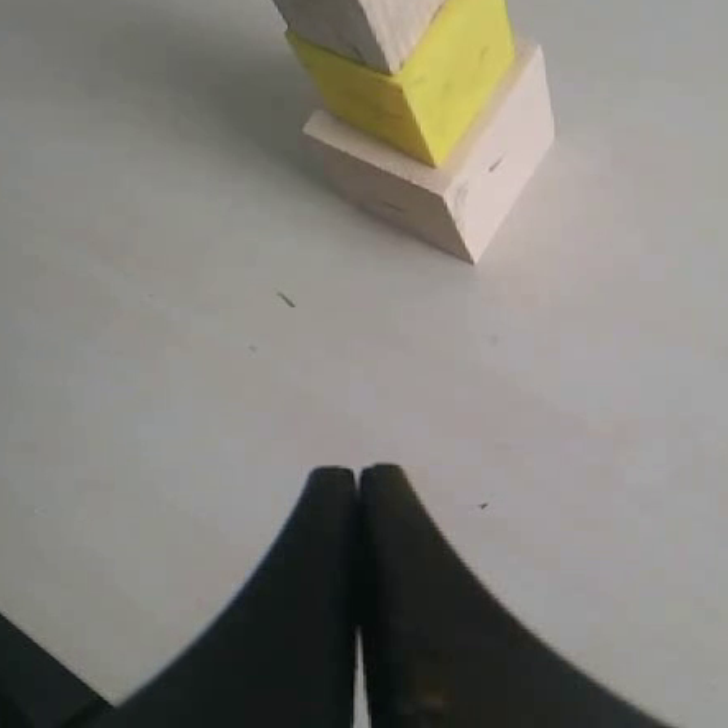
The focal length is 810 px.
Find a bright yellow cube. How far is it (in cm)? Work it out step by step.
Location: (421, 107)
Edge pixels: (332, 112), (512, 32)
Apparent size = sqrt((512 - 332)^2 + (112 - 32)^2) = 197 px
Physical size: about 8.3 cm
Depth = focal length * physical size / apparent size = 810 * 8.3 / 197 = 34.1 cm
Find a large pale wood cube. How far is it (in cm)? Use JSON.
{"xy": [454, 206], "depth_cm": 35.9}
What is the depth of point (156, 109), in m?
0.524
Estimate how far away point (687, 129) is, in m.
0.405
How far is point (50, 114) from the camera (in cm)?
55.3
